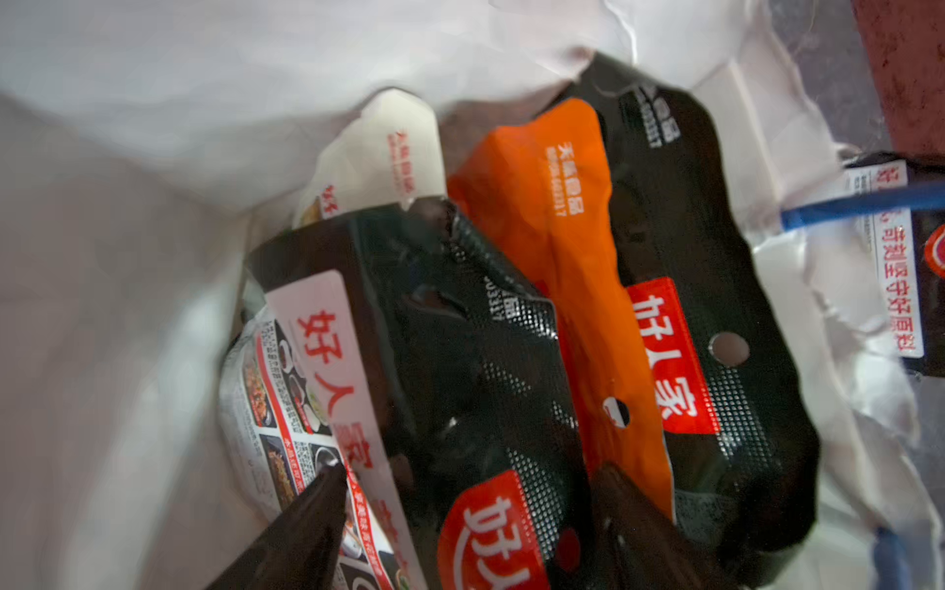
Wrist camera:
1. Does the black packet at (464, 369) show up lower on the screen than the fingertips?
no
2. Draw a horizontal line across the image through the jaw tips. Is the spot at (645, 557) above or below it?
below
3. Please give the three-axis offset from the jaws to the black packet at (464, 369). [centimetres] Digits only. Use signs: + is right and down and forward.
-0.1, -3.6, 0.2
